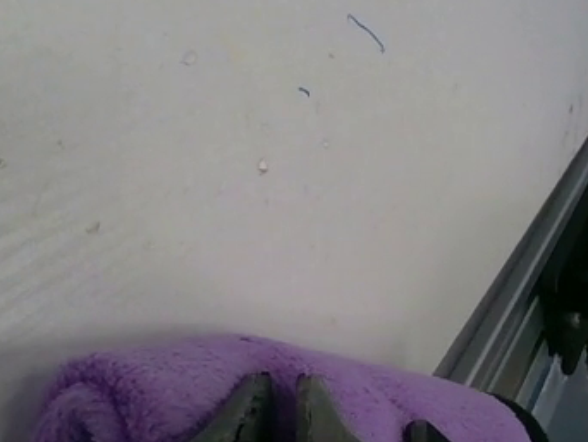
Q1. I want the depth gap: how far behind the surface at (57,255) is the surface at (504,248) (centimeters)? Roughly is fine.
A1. about 20 cm

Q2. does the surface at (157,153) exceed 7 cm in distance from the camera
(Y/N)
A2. Y

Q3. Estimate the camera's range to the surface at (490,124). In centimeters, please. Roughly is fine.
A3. about 32 cm

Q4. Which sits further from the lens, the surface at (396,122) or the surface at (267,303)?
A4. the surface at (396,122)

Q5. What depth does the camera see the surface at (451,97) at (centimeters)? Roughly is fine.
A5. about 29 cm

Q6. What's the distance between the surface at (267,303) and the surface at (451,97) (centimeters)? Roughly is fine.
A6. about 15 cm

